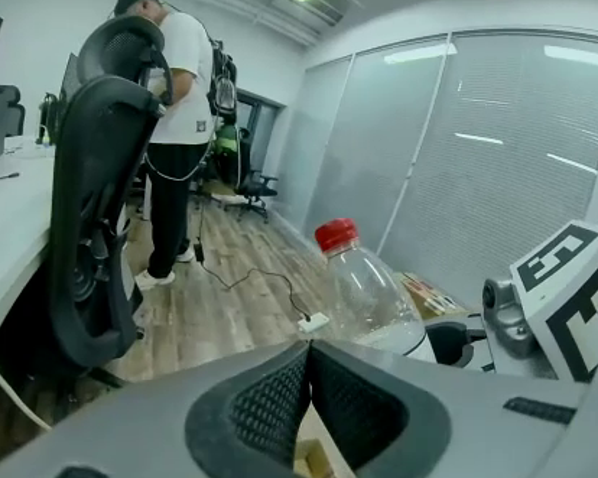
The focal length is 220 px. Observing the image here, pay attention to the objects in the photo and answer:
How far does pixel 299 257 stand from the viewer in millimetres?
2235

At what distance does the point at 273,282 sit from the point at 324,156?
155.5cm

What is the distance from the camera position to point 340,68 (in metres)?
2.21

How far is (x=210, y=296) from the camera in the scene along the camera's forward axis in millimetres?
1313

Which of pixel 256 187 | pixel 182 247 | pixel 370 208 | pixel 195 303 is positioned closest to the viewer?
pixel 195 303

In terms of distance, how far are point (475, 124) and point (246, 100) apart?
323.1cm

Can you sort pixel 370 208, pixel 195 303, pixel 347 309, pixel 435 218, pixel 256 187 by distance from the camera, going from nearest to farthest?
pixel 347 309 < pixel 195 303 < pixel 435 218 < pixel 370 208 < pixel 256 187

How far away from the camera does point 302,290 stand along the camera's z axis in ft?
5.58

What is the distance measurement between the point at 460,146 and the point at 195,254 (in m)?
2.09

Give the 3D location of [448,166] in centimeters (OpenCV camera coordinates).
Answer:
(101.4, -49.3, 126.7)

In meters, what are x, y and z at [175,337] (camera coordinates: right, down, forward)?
(-0.617, 0.490, 0.957)

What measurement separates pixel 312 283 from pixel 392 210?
89.9 cm

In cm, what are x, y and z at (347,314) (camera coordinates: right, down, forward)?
(3.2, 5.1, 14.0)

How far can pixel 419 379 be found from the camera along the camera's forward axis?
0.195 feet

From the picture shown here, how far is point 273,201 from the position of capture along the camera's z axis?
3.41 meters

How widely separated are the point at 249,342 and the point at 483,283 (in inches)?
55.01

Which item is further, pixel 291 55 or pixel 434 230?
pixel 291 55

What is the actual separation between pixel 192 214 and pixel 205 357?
6.344 ft

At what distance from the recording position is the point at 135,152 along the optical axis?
0.53 m

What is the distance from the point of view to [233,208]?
304.8 cm

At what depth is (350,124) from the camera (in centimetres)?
207.0

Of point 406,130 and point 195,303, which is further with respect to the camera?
point 406,130
